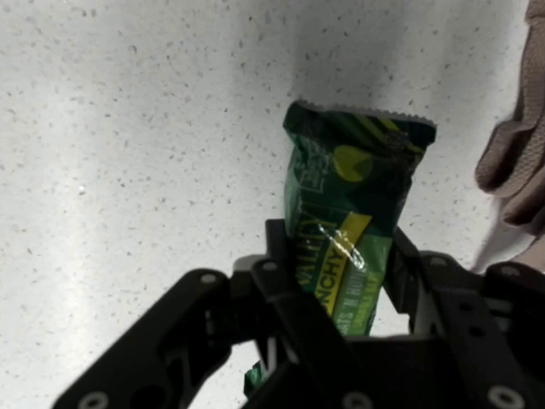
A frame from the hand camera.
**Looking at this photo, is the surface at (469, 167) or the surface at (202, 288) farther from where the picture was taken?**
surface at (469, 167)

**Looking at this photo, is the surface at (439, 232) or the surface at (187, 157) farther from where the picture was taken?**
surface at (439, 232)

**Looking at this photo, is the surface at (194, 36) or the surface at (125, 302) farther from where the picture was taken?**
surface at (125, 302)

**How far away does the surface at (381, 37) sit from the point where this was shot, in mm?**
229

